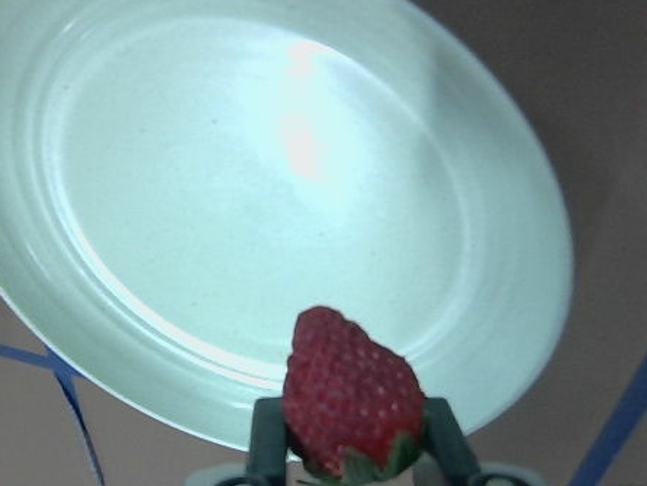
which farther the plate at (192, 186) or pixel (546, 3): The plate at (192, 186).
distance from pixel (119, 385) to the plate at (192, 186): 9.7 cm.
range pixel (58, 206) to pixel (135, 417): 13.4 cm.
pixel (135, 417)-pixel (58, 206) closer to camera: Pixel (58, 206).
